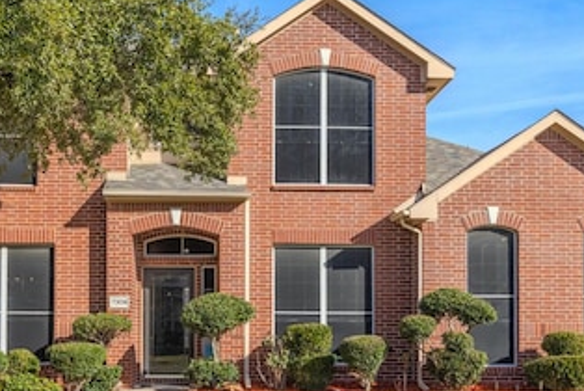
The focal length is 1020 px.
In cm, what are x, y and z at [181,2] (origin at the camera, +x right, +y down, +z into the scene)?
(-143, -248, 1309)

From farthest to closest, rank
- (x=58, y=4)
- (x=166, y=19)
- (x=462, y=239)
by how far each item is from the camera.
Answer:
(x=462, y=239) → (x=166, y=19) → (x=58, y=4)

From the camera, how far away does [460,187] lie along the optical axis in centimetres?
1772

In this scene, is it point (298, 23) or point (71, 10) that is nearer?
point (71, 10)

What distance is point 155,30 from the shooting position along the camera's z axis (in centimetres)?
1268

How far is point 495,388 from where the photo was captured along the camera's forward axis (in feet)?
56.6

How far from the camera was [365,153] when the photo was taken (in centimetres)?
1871

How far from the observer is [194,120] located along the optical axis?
13819 mm

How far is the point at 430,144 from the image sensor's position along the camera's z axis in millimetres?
21460

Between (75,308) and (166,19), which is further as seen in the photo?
(75,308)

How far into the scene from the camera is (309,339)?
16768 millimetres

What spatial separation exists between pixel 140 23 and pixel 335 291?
7442 millimetres

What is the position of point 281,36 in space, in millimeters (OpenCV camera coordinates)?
(-189, -2911, 18606)

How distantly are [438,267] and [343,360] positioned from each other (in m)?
2.34

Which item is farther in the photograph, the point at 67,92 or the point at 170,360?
the point at 170,360

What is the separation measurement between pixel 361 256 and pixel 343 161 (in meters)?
1.77

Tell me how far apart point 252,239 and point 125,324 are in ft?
8.84

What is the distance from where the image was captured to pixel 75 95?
12699 millimetres

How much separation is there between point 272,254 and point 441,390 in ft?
12.6

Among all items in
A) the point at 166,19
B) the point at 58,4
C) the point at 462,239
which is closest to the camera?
the point at 58,4

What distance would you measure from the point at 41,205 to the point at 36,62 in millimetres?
7919

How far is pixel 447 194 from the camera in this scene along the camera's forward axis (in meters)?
17.6

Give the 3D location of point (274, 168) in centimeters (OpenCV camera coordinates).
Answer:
(-32, -49, 1851)
